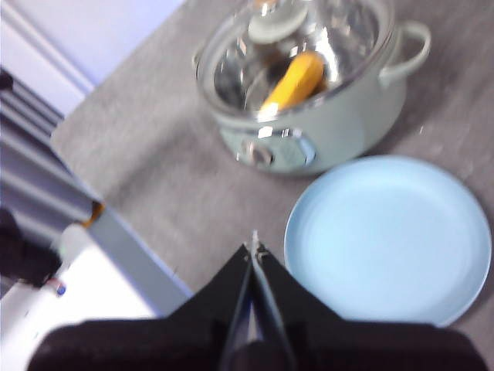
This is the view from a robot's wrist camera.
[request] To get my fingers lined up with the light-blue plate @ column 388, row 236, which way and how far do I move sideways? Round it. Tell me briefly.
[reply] Around 15 cm to the right.
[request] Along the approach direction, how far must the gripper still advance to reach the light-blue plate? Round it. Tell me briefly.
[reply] It's 22 cm.
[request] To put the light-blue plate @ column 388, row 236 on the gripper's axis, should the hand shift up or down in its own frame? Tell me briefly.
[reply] Move down.
